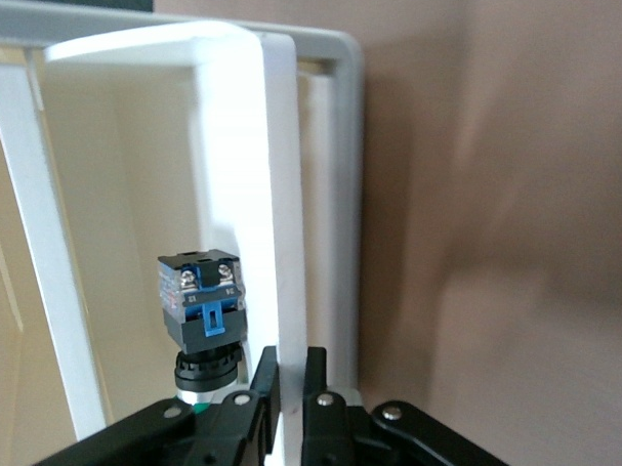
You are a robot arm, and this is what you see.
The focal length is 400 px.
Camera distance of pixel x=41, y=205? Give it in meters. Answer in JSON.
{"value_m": 0.16}
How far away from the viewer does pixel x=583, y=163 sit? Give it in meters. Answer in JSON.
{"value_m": 0.13}
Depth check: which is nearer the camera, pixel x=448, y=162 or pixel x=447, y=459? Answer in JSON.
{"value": "pixel x=447, y=459"}
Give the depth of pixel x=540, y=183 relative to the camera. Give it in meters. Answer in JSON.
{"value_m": 0.15}
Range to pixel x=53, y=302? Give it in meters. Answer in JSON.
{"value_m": 0.17}
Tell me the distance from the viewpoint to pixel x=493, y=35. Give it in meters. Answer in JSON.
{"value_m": 0.15}
